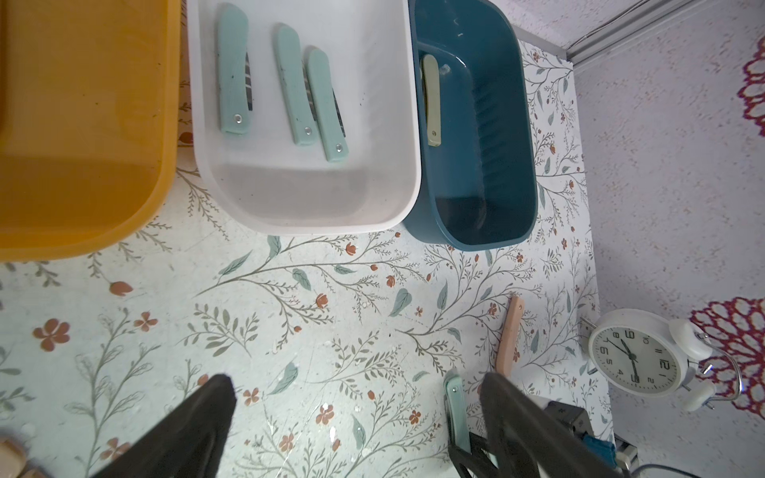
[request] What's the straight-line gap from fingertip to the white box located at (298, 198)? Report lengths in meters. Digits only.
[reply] 0.169
